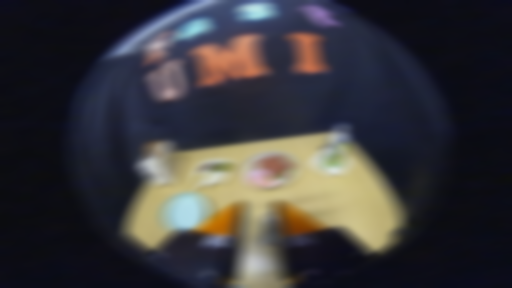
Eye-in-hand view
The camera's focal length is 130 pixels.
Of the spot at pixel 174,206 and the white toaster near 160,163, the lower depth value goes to the spot at pixel 174,206.
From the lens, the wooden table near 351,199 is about thirty-two centimetres away.
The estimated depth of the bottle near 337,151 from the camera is forty centimetres.
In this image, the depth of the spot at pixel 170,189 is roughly fifty centimetres.
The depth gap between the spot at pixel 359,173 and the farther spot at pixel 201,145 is fifty centimetres.
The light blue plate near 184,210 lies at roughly thirty-eight centimetres from the camera.
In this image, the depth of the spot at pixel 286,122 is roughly seventy-three centimetres.
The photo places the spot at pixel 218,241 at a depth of six centimetres.
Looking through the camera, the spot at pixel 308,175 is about forty-six centimetres away.
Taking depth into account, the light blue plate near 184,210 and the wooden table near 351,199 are fifty-nine centimetres apart.
